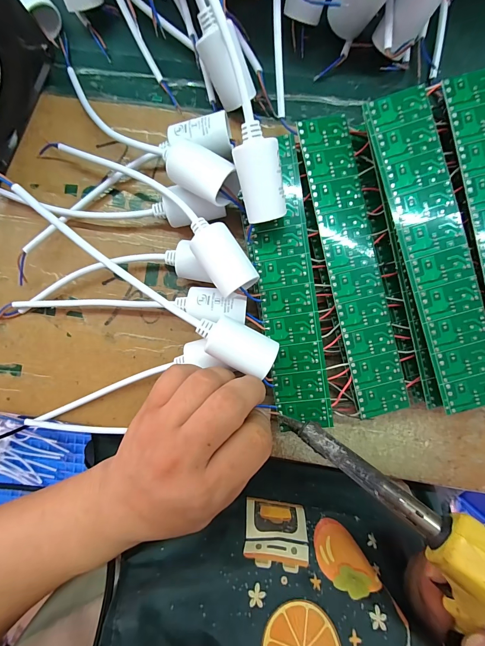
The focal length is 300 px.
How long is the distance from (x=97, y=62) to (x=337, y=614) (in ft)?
1.41

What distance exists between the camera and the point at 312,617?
168 mm

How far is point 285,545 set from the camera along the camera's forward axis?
191mm

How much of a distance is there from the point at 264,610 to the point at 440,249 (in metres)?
0.24

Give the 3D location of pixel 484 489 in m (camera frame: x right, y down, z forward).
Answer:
(0.190, 0.131, 0.229)

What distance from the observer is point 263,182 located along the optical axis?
0.18 meters

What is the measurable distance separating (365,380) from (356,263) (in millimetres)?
81

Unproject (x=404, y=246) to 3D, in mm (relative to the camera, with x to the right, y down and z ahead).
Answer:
(103, -48, 193)

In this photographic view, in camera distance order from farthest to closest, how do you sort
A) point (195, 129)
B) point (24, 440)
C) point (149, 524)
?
point (24, 440)
point (195, 129)
point (149, 524)

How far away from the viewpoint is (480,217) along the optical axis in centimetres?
18.7

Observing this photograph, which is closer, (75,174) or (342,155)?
(342,155)

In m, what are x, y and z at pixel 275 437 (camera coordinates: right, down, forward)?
(0.026, 0.093, 0.239)

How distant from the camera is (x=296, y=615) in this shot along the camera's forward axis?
167 mm

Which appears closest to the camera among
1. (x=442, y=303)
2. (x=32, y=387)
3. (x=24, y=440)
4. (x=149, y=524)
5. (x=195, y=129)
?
(x=149, y=524)

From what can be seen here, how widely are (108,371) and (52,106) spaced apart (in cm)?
21.7

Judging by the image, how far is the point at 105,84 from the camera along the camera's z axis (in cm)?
25.1

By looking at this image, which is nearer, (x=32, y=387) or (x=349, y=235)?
(x=349, y=235)

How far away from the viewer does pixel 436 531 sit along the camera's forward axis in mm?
150

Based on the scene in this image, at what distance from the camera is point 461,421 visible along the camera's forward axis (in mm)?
233

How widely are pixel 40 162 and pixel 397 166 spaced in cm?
26.8

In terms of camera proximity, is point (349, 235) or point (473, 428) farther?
point (473, 428)

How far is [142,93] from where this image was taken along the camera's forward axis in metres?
0.25

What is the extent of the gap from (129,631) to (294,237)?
255mm
